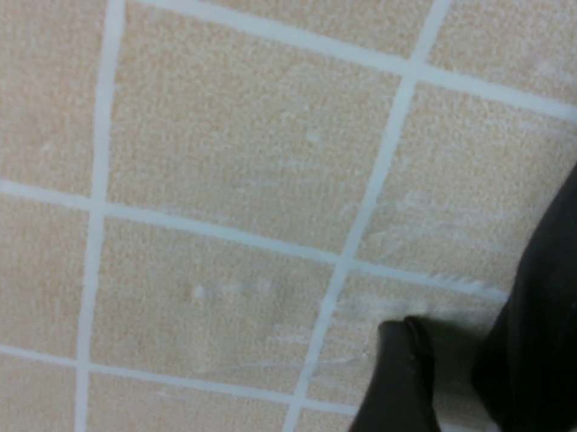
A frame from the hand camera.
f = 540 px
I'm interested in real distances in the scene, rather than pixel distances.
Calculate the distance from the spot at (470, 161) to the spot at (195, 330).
~6.9cm

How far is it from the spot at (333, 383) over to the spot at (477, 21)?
~8.5cm

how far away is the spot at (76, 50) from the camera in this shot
~9.2cm

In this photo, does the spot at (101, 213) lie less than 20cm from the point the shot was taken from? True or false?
true

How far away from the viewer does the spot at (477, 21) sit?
~8.6cm

